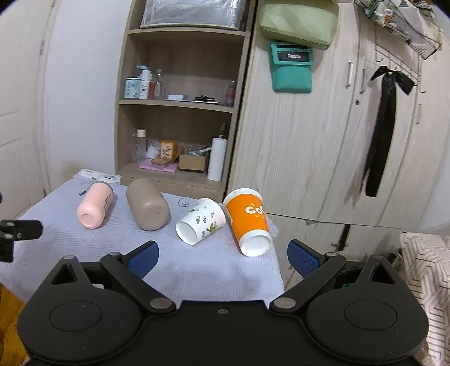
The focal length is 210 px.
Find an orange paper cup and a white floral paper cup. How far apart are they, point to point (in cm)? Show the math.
Orange paper cup: pixel (249, 221), depth ~ 38.9 cm
White floral paper cup: pixel (200, 224), depth ~ 37.8 cm
Difference in the image plane ~ 9.0 cm
Depth difference = 38.9 - 37.8 = 1.1 cm
Distance = sqrt(difference in the image plane**2 + depth difference**2) = sqrt(9.0**2 + 1.1**2) = 9.1 cm
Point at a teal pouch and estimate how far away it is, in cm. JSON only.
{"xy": [292, 67], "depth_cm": 54.6}
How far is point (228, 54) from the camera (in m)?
0.838
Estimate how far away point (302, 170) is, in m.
0.728
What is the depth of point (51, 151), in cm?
116.2
